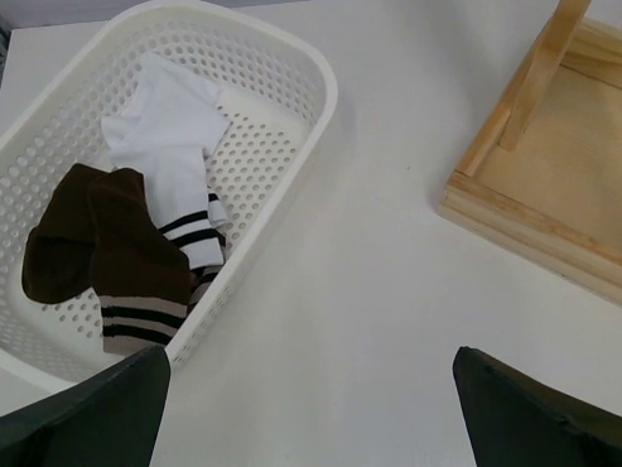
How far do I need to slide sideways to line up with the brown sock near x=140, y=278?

Left 14.4 centimetres.

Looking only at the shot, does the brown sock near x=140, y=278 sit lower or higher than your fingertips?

Higher.

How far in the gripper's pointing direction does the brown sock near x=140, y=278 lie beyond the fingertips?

About 18.5 centimetres.

